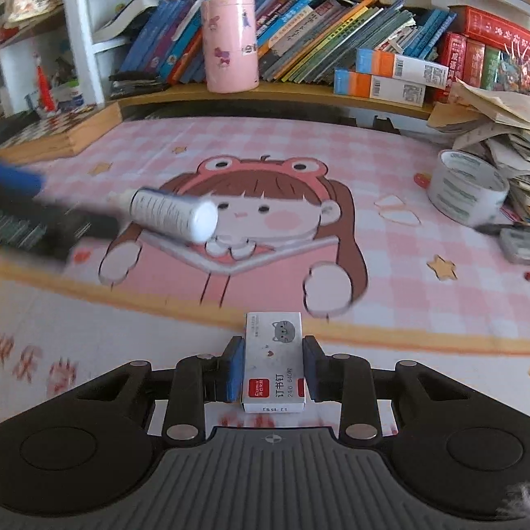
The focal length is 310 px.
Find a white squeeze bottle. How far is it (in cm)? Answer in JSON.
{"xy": [184, 217], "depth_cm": 21.0}
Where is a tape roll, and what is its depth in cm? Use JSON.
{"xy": [467, 188], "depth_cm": 22.4}
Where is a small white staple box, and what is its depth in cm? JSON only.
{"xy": [274, 383], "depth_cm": 12.4}
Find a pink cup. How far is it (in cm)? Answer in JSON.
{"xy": [229, 20], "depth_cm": 32.6}
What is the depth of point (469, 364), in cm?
15.3
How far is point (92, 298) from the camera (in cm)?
19.5
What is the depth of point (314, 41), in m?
0.38
